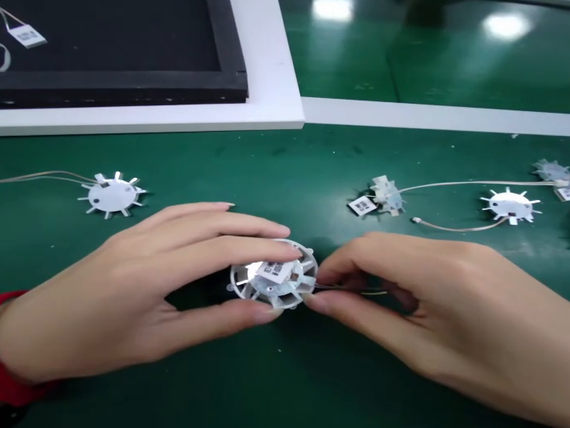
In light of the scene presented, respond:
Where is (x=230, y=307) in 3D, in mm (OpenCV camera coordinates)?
(-25, 58, 127)

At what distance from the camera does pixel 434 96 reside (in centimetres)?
97.6

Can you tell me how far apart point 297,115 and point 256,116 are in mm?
34

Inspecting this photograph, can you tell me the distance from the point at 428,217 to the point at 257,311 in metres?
0.166

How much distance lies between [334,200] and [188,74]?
0.163m

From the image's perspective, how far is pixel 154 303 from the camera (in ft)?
0.351

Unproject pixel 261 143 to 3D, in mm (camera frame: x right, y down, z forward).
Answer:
(-20, -80, 211)

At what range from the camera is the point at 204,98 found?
18.4cm

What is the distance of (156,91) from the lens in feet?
0.569

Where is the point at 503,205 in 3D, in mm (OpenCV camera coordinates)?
(184, -10, 213)

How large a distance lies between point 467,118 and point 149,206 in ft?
1.044

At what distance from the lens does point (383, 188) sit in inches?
7.63

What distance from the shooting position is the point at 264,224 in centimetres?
14.6

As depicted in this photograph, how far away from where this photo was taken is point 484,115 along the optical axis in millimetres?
256

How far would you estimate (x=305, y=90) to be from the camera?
6.088 ft

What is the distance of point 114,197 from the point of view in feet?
0.576
